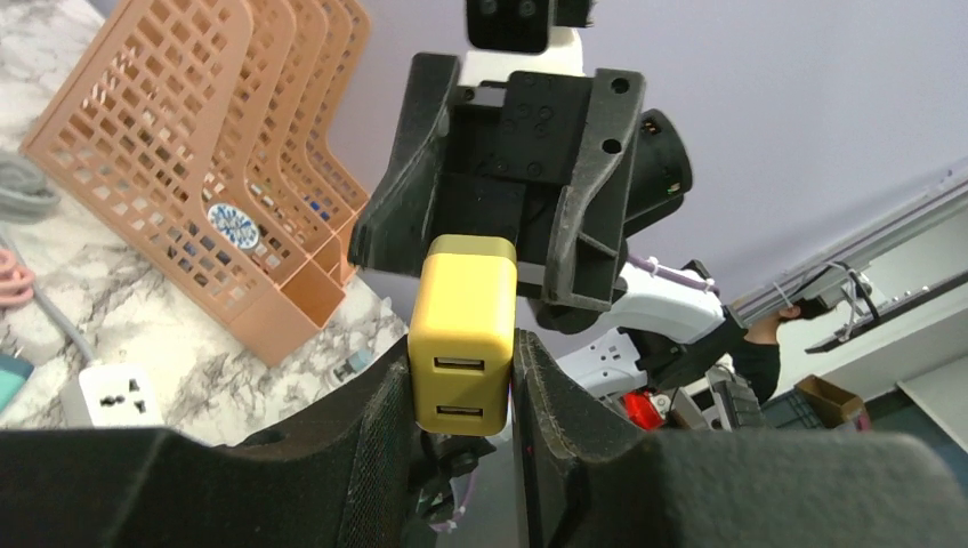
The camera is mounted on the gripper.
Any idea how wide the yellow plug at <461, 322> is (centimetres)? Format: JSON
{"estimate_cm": 2.4}
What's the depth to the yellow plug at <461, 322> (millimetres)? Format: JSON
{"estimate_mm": 117}
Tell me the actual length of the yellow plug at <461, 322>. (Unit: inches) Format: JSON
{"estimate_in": 2.1}
